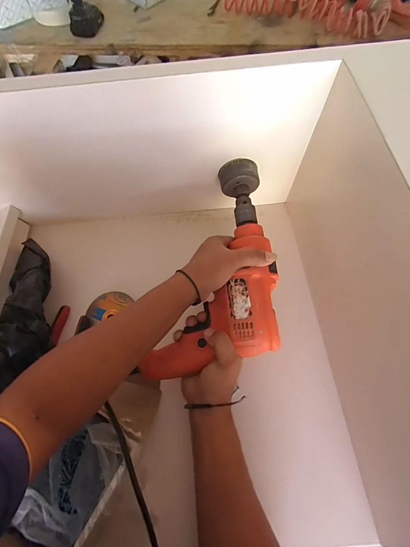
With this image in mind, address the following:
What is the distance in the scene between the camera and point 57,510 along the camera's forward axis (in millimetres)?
348

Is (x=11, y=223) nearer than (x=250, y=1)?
Yes

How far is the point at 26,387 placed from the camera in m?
0.286

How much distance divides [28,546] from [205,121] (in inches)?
23.03

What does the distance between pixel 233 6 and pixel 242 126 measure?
0.781 meters

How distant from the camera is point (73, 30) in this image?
0.871 metres

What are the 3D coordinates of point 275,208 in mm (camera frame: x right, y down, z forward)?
(136, -128, 597)

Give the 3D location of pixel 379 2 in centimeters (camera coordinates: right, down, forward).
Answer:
(49.3, -76.8, 84.0)

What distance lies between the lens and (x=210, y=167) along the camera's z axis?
0.522m

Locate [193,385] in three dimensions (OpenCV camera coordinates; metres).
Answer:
(-0.017, 0.143, 0.405)

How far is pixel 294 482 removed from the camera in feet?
1.395

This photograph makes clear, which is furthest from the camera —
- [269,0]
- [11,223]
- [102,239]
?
[269,0]

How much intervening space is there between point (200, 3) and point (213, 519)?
4.337ft

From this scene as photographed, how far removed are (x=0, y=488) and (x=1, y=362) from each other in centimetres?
19.6

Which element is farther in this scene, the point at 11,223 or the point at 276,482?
the point at 11,223

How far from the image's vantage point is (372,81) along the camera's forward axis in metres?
0.330

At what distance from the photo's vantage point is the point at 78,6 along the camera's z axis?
0.818m

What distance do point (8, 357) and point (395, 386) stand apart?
1.468ft

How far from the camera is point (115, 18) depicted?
927 millimetres

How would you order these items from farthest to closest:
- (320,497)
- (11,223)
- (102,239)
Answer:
(102,239), (11,223), (320,497)

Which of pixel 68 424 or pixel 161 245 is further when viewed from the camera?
pixel 161 245

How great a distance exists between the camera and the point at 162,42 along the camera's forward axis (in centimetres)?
89.2

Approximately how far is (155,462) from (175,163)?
45.4 centimetres
